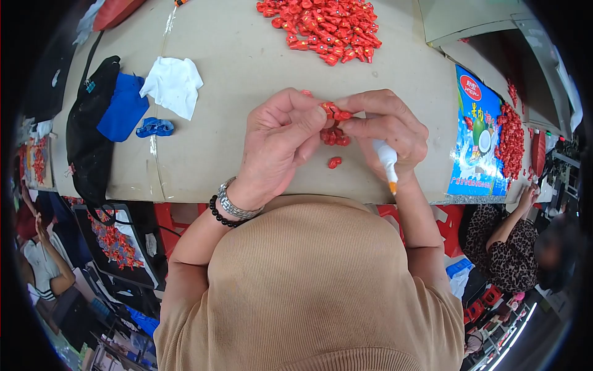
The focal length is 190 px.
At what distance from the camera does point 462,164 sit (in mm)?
308

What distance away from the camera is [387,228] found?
8.63 inches

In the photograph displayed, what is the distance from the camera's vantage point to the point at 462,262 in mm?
1423

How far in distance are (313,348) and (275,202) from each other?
0.195 meters

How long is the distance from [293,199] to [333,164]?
76 millimetres

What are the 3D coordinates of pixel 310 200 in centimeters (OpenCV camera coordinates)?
(1.0, 0.9, 27.9)

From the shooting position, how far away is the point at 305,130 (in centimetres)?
16.8

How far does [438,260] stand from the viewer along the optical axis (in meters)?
0.252

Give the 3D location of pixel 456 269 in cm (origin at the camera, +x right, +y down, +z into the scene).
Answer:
(153.3, 74.8, 132.6)

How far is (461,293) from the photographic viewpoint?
1.375m

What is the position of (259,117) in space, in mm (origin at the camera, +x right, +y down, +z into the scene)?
(-42, -73, 167)

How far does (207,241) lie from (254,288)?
9.9cm

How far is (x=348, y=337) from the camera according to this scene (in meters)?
0.125

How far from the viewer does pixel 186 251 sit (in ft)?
0.767

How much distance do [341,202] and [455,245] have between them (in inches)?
38.34

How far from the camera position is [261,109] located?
165 mm
